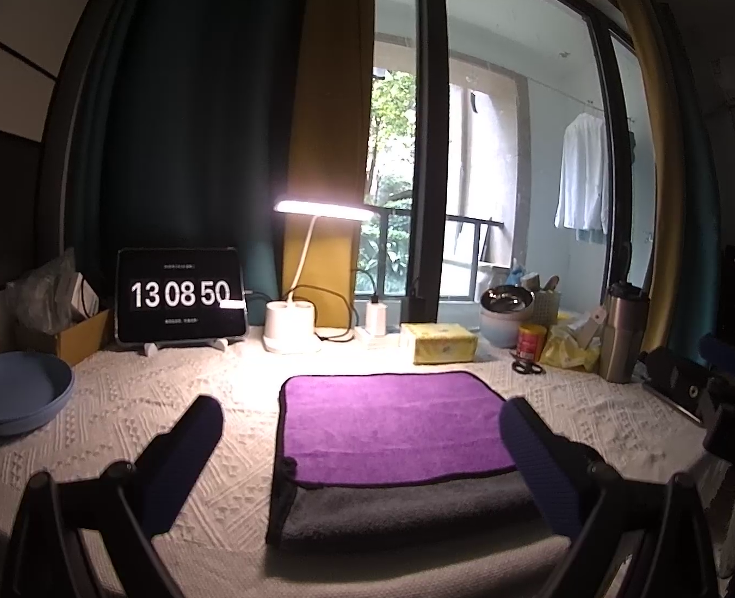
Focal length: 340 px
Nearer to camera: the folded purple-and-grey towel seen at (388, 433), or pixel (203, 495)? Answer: Looks like pixel (203, 495).
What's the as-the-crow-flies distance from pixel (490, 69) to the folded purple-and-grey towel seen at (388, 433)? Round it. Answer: Estimated: 282 centimeters.
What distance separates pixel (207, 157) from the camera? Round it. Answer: 55 centimeters from the camera.
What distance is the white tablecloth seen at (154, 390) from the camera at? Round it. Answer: It's about 37 centimeters away.
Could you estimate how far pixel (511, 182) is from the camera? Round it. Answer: 238 centimeters, roughly.
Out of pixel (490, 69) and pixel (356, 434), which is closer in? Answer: Pixel (356, 434), by the look of it.
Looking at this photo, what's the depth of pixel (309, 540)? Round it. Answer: 18 centimeters or so.
